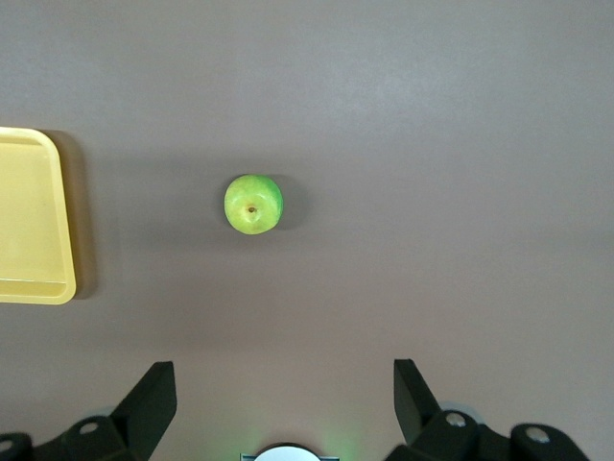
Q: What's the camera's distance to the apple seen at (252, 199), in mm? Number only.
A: 482
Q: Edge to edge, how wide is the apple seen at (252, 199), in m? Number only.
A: 0.076
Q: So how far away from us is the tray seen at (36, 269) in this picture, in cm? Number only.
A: 58.1
